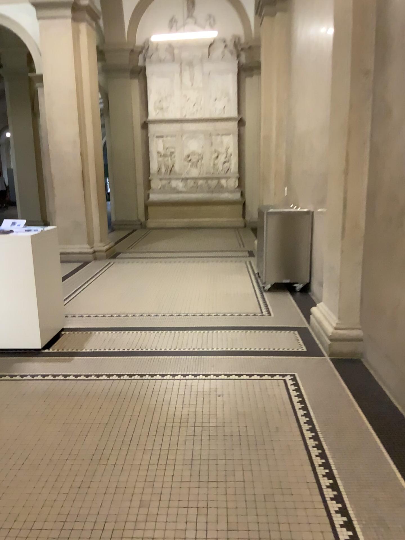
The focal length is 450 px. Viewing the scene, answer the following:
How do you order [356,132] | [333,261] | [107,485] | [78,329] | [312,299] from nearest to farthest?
[107,485] < [356,132] < [333,261] < [78,329] < [312,299]

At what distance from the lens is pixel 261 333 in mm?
4117

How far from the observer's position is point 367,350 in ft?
11.5

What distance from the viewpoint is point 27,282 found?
12.2 ft

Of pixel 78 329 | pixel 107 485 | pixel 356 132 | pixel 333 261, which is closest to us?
pixel 107 485

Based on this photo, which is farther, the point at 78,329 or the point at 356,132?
the point at 78,329

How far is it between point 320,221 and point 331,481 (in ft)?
9.50

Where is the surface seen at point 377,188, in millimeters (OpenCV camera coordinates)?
(1271, -551, 3234)

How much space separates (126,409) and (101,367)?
28.4 inches

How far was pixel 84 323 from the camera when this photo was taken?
4.50 meters

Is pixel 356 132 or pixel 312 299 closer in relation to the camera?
pixel 356 132

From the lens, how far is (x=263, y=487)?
211 cm

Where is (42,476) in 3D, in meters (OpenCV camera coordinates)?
(-0.79, 1.05, 2.21)

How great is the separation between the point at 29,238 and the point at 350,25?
2.94 m

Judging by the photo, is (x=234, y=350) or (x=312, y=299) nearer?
(x=234, y=350)

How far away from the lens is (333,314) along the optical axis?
3.69 m

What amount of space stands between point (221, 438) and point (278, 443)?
31cm

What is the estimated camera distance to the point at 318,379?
317cm

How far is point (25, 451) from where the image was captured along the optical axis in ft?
7.90

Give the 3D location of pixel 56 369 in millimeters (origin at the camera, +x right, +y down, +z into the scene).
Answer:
(-1112, 808, 3441)

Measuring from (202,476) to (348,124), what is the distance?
2653 mm

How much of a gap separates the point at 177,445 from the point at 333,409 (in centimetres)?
100

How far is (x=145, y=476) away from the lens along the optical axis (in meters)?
2.19
